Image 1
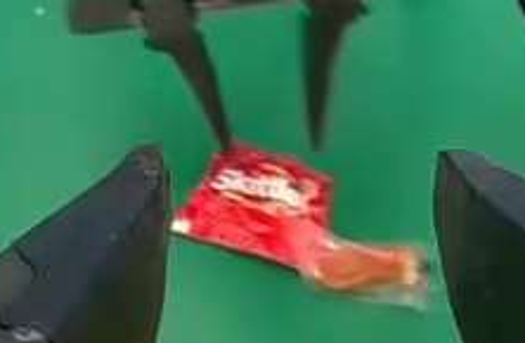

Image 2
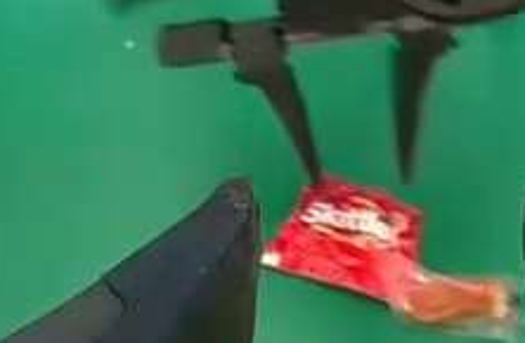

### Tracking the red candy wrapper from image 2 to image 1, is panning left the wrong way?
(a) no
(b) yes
(a)

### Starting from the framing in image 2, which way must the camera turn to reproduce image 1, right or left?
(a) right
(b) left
(a)

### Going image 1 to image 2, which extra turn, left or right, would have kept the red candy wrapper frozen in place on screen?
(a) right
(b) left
(a)

